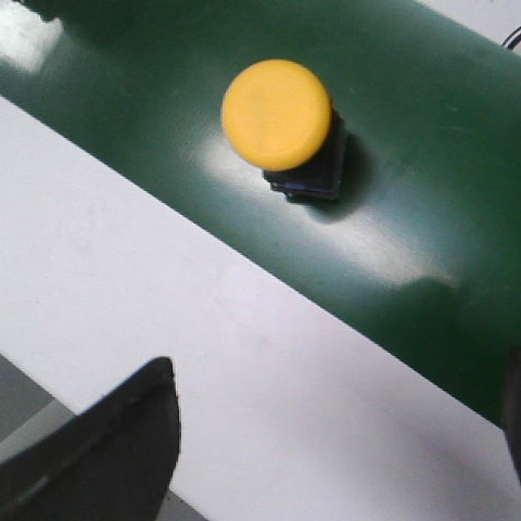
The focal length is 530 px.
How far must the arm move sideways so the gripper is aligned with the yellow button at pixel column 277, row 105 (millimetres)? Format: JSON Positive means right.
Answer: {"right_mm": -24}
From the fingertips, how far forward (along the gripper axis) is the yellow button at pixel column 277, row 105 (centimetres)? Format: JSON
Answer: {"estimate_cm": 9.0}
